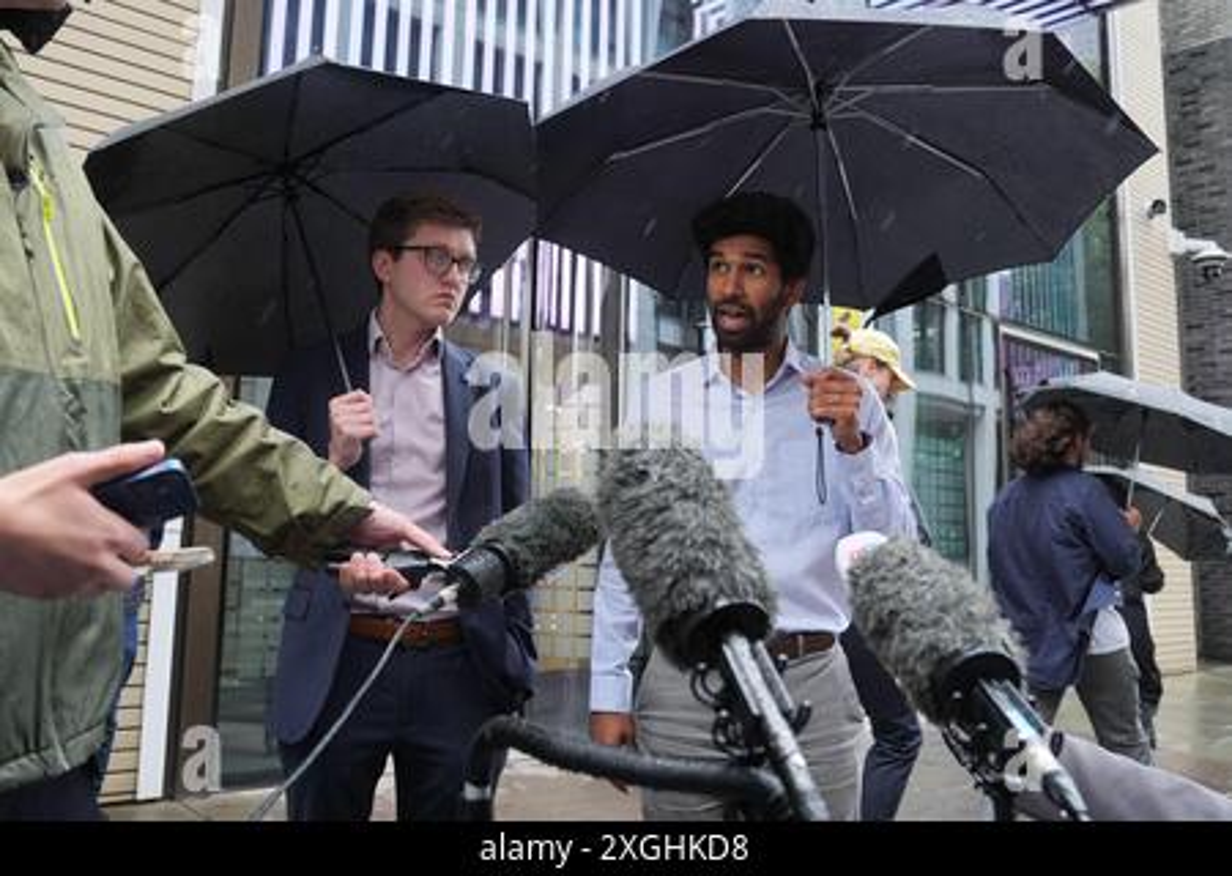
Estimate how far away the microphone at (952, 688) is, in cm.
122.7
